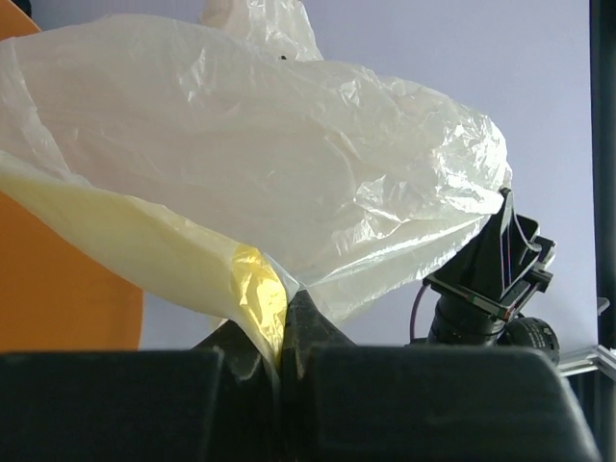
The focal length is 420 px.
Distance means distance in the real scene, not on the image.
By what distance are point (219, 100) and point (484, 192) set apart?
0.158m

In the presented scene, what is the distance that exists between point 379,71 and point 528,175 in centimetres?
32.8

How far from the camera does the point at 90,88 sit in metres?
0.163

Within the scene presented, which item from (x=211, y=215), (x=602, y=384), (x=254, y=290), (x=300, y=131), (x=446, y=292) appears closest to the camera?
(x=254, y=290)

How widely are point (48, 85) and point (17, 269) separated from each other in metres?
0.186

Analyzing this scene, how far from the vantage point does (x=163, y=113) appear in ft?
0.552

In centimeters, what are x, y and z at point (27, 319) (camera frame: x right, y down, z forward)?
(-19.5, 6.1, 27.6)

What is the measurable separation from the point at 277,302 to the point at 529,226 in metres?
0.380

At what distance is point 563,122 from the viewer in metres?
0.741

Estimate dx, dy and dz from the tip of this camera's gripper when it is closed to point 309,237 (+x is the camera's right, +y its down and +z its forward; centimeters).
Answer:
(1.1, -1.6, 1.9)

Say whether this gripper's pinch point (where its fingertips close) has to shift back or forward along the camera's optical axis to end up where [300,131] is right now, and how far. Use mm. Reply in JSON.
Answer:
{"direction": "forward", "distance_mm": 35}

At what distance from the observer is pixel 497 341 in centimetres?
39.9

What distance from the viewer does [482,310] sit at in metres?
0.321

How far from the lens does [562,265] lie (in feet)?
2.656

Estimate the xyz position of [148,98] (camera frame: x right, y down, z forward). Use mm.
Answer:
(-66, -54, 168)

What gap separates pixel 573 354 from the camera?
85.1 centimetres

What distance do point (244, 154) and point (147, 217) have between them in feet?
0.241

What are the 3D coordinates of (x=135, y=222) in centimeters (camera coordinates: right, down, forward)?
(-4.7, -0.2, 11.0)

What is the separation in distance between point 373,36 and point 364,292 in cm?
60.9

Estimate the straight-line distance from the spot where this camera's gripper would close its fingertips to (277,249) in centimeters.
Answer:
1.8

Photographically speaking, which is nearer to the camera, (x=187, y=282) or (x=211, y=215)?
(x=187, y=282)

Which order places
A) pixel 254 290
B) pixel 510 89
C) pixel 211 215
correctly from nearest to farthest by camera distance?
pixel 254 290
pixel 211 215
pixel 510 89

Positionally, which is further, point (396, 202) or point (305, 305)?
point (396, 202)

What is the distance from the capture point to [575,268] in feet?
2.672

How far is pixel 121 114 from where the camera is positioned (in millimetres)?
163

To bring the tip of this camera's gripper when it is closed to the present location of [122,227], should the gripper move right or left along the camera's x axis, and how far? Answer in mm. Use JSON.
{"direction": "left", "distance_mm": 41}

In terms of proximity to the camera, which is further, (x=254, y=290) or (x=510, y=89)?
(x=510, y=89)
